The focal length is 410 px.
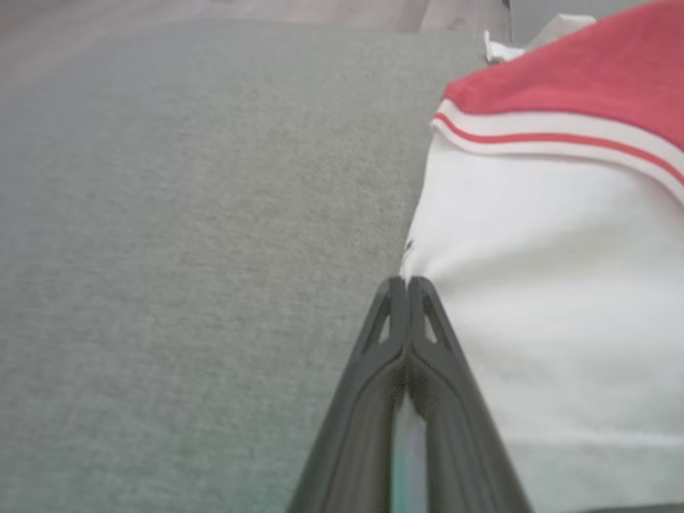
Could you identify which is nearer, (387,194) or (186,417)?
(186,417)

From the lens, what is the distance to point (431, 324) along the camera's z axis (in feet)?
0.301

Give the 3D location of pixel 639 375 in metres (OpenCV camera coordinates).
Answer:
(0.075, 0.031, 0.094)

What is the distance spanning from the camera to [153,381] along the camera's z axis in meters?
0.120

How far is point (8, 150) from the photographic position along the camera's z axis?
0.211m

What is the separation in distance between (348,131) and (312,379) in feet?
0.408

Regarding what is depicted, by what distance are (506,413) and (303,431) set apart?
0.051 meters

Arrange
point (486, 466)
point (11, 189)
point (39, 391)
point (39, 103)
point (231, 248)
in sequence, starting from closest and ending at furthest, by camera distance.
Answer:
point (486, 466) → point (39, 391) → point (231, 248) → point (11, 189) → point (39, 103)

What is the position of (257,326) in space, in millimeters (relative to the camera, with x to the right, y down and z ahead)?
(-25, 21, 129)

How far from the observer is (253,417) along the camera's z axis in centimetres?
11.1

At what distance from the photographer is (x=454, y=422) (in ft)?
0.217

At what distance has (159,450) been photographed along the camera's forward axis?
10.8 cm

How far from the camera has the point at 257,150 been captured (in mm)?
191

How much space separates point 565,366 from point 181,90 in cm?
23.6

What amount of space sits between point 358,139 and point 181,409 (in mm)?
132

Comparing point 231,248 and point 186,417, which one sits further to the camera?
point 231,248

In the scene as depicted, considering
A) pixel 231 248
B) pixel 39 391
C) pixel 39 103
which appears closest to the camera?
pixel 39 391

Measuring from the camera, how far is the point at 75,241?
0.161 m

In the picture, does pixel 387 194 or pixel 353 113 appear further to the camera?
pixel 353 113

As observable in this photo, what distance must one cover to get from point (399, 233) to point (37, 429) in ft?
0.383

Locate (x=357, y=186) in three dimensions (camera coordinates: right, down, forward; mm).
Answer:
(6, -28, 168)

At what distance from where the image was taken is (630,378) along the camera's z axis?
9.5 centimetres

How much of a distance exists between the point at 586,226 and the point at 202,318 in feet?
0.396
